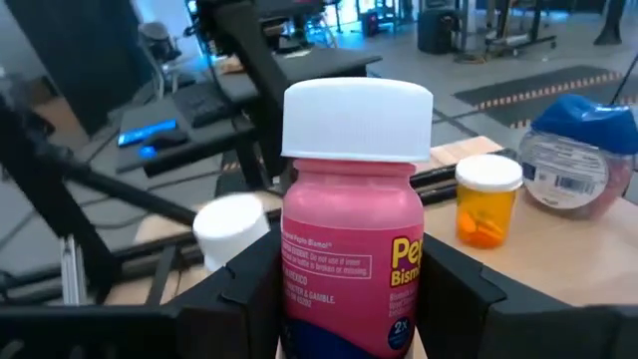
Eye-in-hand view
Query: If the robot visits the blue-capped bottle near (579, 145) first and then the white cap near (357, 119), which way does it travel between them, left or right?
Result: Left.
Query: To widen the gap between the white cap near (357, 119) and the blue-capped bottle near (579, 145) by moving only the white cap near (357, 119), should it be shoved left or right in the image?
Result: Left.
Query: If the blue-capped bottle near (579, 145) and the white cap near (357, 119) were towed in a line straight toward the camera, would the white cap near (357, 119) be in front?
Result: Yes.
